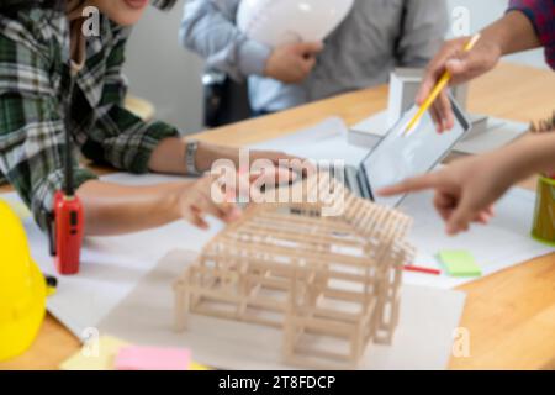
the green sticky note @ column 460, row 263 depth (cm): 169.3
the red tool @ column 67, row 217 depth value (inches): 62.5
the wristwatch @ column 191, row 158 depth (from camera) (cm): 198.6
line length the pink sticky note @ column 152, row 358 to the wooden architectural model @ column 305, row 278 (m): 0.205
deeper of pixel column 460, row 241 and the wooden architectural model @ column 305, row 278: pixel column 460, row 241
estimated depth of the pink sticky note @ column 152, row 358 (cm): 140.6
